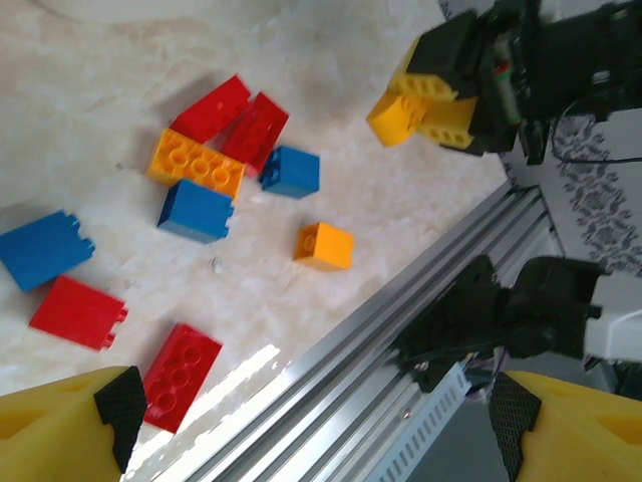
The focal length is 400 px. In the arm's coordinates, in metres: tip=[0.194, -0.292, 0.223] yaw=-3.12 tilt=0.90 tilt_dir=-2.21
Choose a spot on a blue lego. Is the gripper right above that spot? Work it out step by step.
Blue lego: at (41, 250)
Going straight down, the gripper lands at: (123, 349)
Error right in the image ≈ -0.054 m
Error up in the image ≈ 0.054 m
Image right, in the arm's axes = (cos(yaw), sin(yaw)) = (cos(-3.12), sin(-3.12)) = (-1.000, -0.022)
Image up, in the arm's axes = (-sin(yaw), cos(yaw)) = (0.022, -1.000)
Move = error right × image right + error up × image up = -0.054 × (-1.000, -0.022) + 0.054 × (0.022, -1.000) = (0.055, -0.053) m
Target = tip + move = (0.194, -0.292) + (0.055, -0.053) = (0.249, -0.345) m
Distance to move = √(0.055² + (-0.053)²) = 0.076 m
Lined up (within 0.02 m)? 0.076 ≥ 0.02, so no
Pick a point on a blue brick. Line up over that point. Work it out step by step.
Blue brick: at (291, 173)
Going straight down, the gripper lands at: (123, 349)
Error right in the image ≈ 0.104 m
Error up in the image ≈ 0.136 m
Image right, in the arm's axes = (cos(yaw), sin(yaw)) = (cos(-3.12), sin(-3.12)) = (-1.000, -0.022)
Image up, in the arm's axes = (-sin(yaw), cos(yaw)) = (0.022, -1.000)
Move = error right × image right + error up × image up = 0.104 × (-1.000, -0.022) + 0.136 × (0.022, -1.000) = (-0.101, -0.138) m
Target = tip + move = (0.194, -0.292) + (-0.101, -0.138) = (0.093, -0.430) m
Distance to move = √((-0.101)² + (-0.138)²) = 0.171 m
Lined up before the move (within 0.02 m)? 0.171 ≥ 0.02, so no
